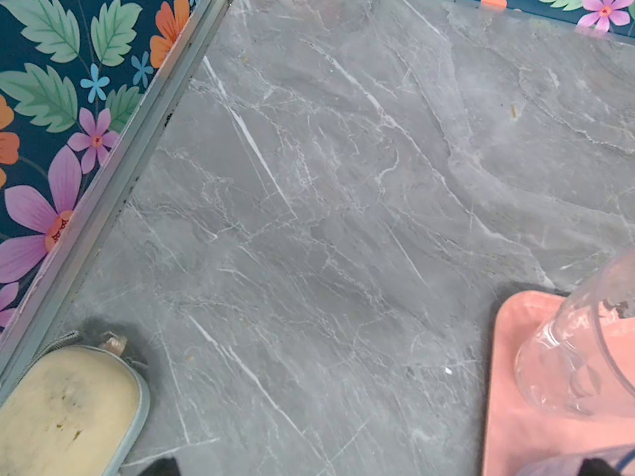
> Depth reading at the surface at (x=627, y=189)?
35.3 cm
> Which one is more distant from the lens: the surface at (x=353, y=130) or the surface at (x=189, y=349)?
the surface at (x=353, y=130)
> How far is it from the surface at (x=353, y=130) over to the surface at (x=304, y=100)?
6.0 cm
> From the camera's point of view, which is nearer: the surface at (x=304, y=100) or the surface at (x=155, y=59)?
the surface at (x=304, y=100)
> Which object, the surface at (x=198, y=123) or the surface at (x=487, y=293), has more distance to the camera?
the surface at (x=198, y=123)
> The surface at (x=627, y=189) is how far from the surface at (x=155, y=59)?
51.6 cm
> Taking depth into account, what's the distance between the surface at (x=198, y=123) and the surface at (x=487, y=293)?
30.8 cm
